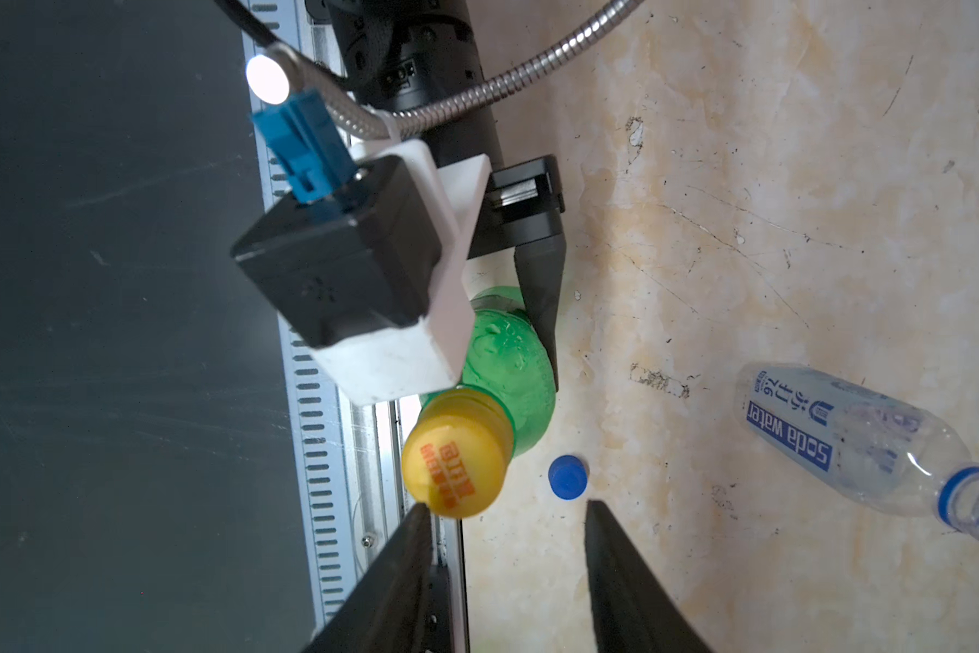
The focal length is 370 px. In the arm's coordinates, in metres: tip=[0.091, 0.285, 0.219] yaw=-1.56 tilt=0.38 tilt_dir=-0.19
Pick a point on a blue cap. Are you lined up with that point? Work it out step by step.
Blue cap: at (568, 477)
Where the gripper would land: (490, 360)
Error right in the image: about 0.067 m
Error up in the image: about -0.094 m
Image right, in the arm's axes = (cos(yaw), sin(yaw)) = (cos(-1.56), sin(-1.56)) = (0.011, -1.000)
Image up, in the arm's axes = (-sin(yaw), cos(yaw)) = (1.000, 0.011)
Move = error right * image right + error up * image up = 0.067 * (0.011, -1.000) + (-0.094) * (1.000, 0.011) = (-0.093, -0.068) m
Goal = tip + move = (0.091, 0.285) + (-0.093, -0.068) = (-0.002, 0.217) m
Distance to move = sqrt((-0.093)^2 + (-0.068)^2) = 0.115 m
Lined up (within 0.02 m)? 0.115 >= 0.02, so no
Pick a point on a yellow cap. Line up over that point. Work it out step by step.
Yellow cap: at (456, 456)
Where the gripper would land: (490, 360)
Error right in the image: about -0.014 m
Error up in the image: about 0.015 m (measured in the arm's xy plane; from this camera angle, the point appears below the landing spot)
Image right, in the arm's axes = (cos(yaw), sin(yaw)) = (cos(-1.56), sin(-1.56)) = (0.011, -1.000)
Image up, in the arm's axes = (-sin(yaw), cos(yaw)) = (1.000, 0.011)
Move = error right * image right + error up * image up = -0.014 * (0.011, -1.000) + 0.015 * (1.000, 0.011) = (0.015, 0.014) m
Goal = tip + move = (0.091, 0.285) + (0.015, 0.014) = (0.106, 0.299) m
Distance to move = sqrt(0.015^2 + 0.014^2) = 0.021 m
Lined up to begin with (within 0.02 m)? 0.021 >= 0.02, so no
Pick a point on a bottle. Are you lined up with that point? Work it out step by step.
Bottle: at (869, 443)
Where the gripper would land: (490, 360)
Error right in the image: about 0.214 m
Error up in the image: about -0.023 m
Image right, in the arm's axes = (cos(yaw), sin(yaw)) = (cos(-1.56), sin(-1.56)) = (0.011, -1.000)
Image up, in the arm's axes = (-sin(yaw), cos(yaw)) = (1.000, 0.011)
Move = error right * image right + error up * image up = 0.214 * (0.011, -1.000) + (-0.023) * (1.000, 0.011) = (-0.021, -0.214) m
Goal = tip + move = (0.091, 0.285) + (-0.021, -0.214) = (0.070, 0.071) m
Distance to move = sqrt((-0.021)^2 + (-0.214)^2) = 0.215 m
Lined up (within 0.02 m)? 0.215 >= 0.02, so no
